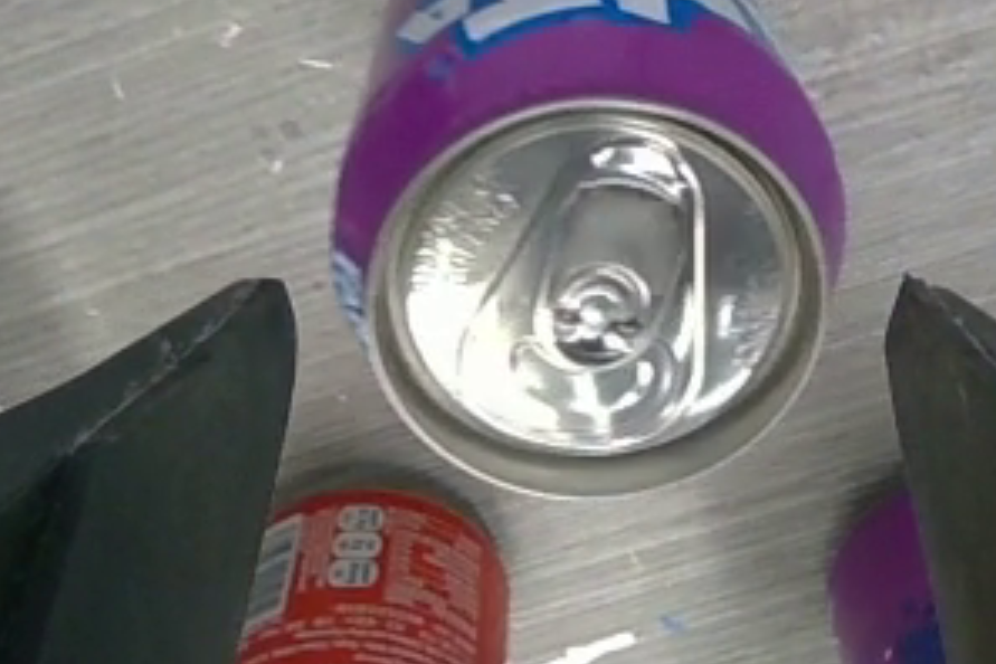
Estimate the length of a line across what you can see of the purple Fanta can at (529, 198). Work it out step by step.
True size: about 6.1 cm
Edges: (339, 298), (785, 66)
Size in the image = sqrt((785 - 339)^2 + (298 - 66)^2) = 503 px
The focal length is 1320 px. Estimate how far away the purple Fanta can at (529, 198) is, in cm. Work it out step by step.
Distance = focal length * true size / size in the image = 1320 * 6.1 / 503 = 16.0 cm
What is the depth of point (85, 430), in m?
0.098
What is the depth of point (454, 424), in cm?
15.9
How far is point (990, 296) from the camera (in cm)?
29.0
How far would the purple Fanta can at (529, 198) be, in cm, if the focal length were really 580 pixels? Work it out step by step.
Distance = focal length * true size / size in the image = 580 * 6.1 / 503 = 7.0 cm
